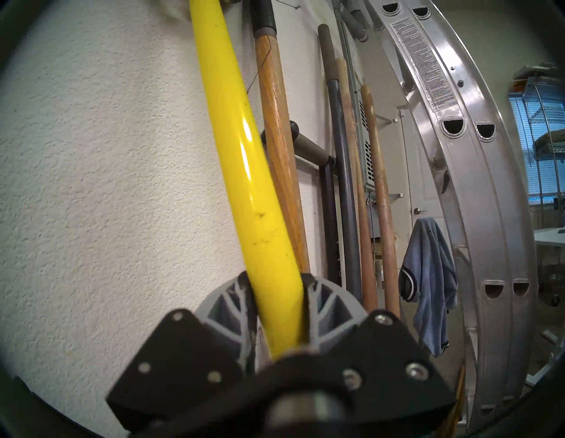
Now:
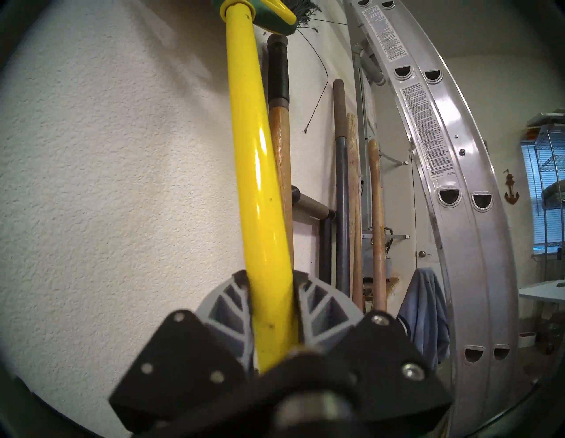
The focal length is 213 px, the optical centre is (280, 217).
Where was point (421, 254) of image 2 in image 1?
[416, 211]
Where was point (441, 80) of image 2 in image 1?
[430, 16]
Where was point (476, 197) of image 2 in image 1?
[479, 127]
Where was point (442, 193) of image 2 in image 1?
[446, 123]
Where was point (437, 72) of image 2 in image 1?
[425, 9]
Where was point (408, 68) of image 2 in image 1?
[395, 5]
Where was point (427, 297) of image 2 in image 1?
[430, 245]
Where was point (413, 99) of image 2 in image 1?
[405, 32]
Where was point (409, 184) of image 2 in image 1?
[400, 141]
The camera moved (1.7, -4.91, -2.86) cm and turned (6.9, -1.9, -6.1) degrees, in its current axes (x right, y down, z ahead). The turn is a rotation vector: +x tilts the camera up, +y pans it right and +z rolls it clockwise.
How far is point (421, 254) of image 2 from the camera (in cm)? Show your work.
Match in image 1: (416, 211)
Lens distortion: too large to triangulate
Depth ≈ 237.1 cm
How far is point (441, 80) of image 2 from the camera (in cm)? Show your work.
Match in image 1: (430, 16)
Lens distortion: too large to triangulate
Depth ≈ 39.2 cm
